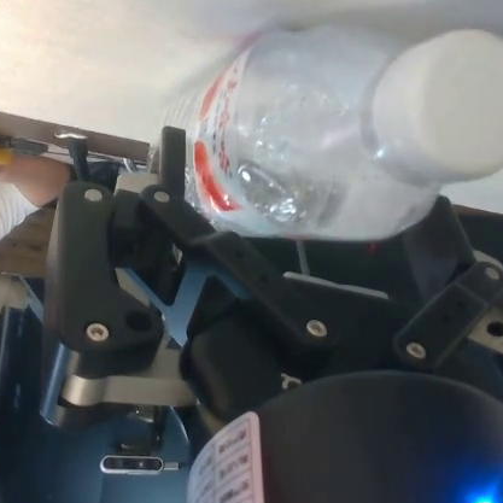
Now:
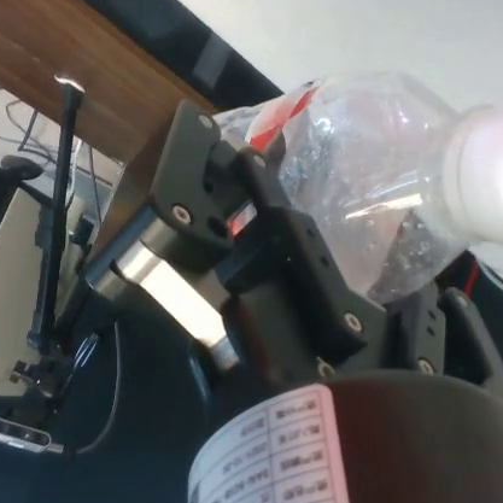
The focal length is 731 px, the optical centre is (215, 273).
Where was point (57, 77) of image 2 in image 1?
[57, 135]
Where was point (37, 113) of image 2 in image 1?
hidden
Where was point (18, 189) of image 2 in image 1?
hidden
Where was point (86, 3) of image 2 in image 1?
hidden
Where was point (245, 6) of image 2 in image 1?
[115, 126]
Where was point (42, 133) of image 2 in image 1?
hidden
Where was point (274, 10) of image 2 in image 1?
[139, 127]
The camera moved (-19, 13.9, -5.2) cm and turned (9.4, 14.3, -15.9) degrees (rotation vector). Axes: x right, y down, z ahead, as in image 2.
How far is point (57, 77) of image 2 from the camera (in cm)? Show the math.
In image 1: (57, 135)
Lens distortion: small
Without the rotation = (57, 135) rotated by (-9.4, -14.3, 15.9) degrees = (-109, 183)
Disparity in x = -109 - 57 = -166 px
Pixels from centre = -109 - 215 = -324 px
Depth = (focal length * move right - pixels from centre * move ahead) / disparity = (731 * (-19) - (-324) * (-5.2)) / (-166) = (-13889 - 1684.8) / (-166) = -15573.8 / (-166) = 93.8 cm
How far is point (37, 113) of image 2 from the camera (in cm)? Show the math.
In image 1: hidden, so can't triangulate
Depth ≈ 118.1 cm
